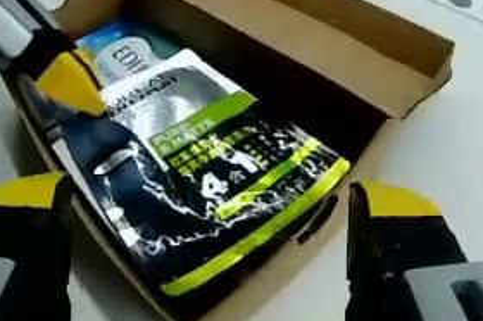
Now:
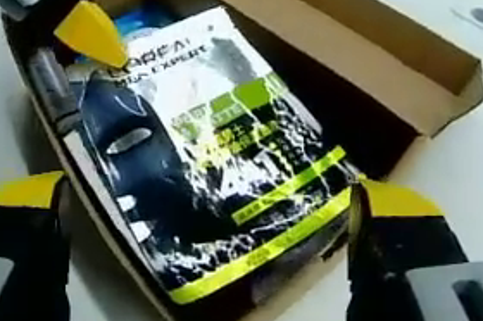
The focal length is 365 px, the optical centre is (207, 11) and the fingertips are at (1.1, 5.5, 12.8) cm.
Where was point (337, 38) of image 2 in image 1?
[308, 33]
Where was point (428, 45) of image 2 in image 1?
[401, 32]
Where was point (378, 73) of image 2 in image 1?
[349, 63]
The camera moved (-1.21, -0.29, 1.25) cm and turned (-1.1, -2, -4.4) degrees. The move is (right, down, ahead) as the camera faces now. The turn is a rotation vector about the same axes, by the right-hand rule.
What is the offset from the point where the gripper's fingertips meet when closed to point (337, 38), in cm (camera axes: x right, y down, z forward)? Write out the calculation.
In image 1: (308, 33)
Lens distortion: too large to triangulate
Estimated depth ~ 30.7 cm
Right of the camera ~ 11.4 cm
Down from the camera ~ 2.4 cm
From the fingertips = (right, down, depth) - fingertips = (11.4, 2.4, 30.7) - (1.1, 5.5, 12.8) = (10.3, -3.1, 17.9) cm
Between the fingers? no
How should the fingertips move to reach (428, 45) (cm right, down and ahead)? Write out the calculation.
In image 1: (401, 32)
Lens distortion: too large to triangulate
Estimated depth ~ 29.4 cm
Right of the camera ~ 20.6 cm
Down from the camera ~ 3.2 cm
From the fingertips = (right, down, depth) - fingertips = (20.6, 3.2, 29.4) - (1.1, 5.5, 12.8) = (19.5, -2.3, 16.6) cm
Between the fingers? no
